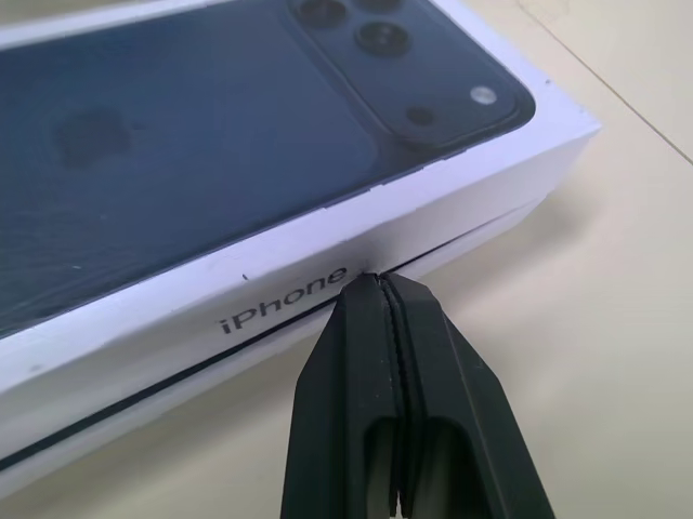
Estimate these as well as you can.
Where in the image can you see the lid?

<271, 270>

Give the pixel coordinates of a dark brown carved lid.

no dark brown carved lid in this image

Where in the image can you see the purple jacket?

no purple jacket in view

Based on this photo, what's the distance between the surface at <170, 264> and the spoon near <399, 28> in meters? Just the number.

not in view

